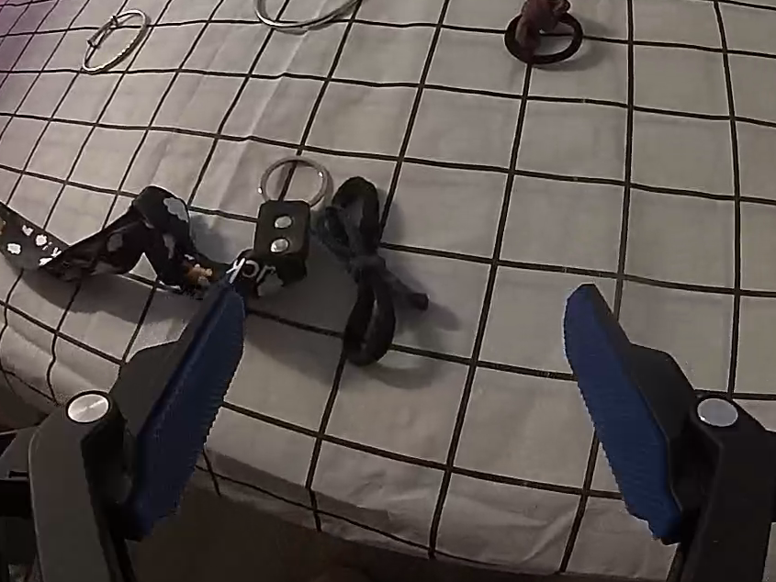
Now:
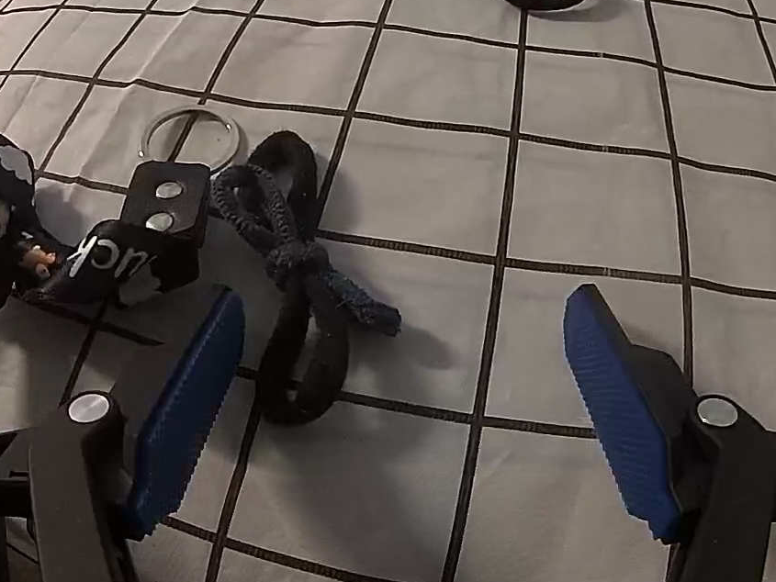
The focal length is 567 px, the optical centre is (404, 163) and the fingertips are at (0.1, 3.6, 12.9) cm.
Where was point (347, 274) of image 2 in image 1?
[395, 273]
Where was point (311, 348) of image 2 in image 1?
[375, 319]
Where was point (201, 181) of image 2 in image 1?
[304, 214]
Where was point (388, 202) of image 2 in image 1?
[424, 222]
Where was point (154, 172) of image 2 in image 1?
[272, 209]
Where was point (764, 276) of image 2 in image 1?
[685, 273]
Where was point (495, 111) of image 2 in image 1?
[500, 152]
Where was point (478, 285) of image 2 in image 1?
[480, 276]
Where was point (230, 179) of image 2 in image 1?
[321, 216]
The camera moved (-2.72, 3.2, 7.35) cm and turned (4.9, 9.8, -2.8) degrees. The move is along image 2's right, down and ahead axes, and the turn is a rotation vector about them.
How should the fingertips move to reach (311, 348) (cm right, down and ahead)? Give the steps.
Match in image 1: (375, 319)
Lens distortion: small
With the camera's turn undone = (375, 319) rotated by (-4.9, -9.8, 2.8) degrees = (264, 373)
Shift in x = 264 - 311 = -47 px
Pixels from centre = 264 - 404 = -140 px
Depth = (focal length * move right - pixels from centre * move ahead) / shift = (567 * (-2.72) - (-140) * 7.35) / (-47) = (-1542.24 - (-1029)) / (-47) = -513.24 / (-47) = 10.9 cm
Right of the camera: about -1.9 cm
Down from the camera: about 3.7 cm
Offset = (right, down, depth) - fingertips = (-1.9, 3.7, 10.9) - (0.1, 3.6, 12.9) = (-2.0, 0.1, -2.0) cm
If I closed now, would that point be between the fingertips? yes
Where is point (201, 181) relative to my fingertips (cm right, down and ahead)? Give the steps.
Match in image 1: (304, 214)
Lens distortion: small
With the camera's turn undone = (304, 214) rotated by (-4.9, -9.8, 2.8) degrees = (194, 259)
Shift in y = 259 - 181 = 78 px
Pixels from centre = 259 - 163 = 96 px
Depth = (focal length * move down - pixels from centre * move ahead) / shift = (567 * 3.2 - 96 * 7.35) / 78 = (1814.4 - 705.6) / 78 = 1108.8 / 78 = 14.2 cm
Right of the camera: about -5.3 cm
Down from the camera: about 0.5 cm
Offset = (right, down, depth) - fingertips = (-5.3, 0.5, 14.2) - (0.1, 3.6, 12.9) = (-5.4, -3.1, 1.3) cm
If I closed now, would that point be between the fingertips? no
